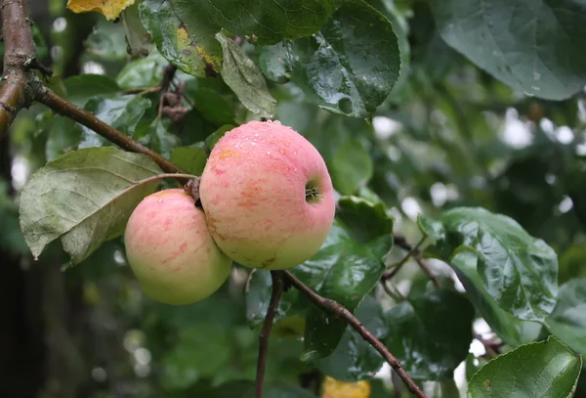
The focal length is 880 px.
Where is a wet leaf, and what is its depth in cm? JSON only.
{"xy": [84, 199], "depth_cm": 41.1}
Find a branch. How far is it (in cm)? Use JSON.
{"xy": [101, 127], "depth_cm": 42.0}
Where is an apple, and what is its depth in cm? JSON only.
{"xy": [268, 196], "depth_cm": 38.5}
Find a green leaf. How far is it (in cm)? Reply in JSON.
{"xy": [340, 281], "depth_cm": 46.6}
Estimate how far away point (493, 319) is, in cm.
48.4
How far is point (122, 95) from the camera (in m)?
0.527
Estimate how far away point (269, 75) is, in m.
0.455
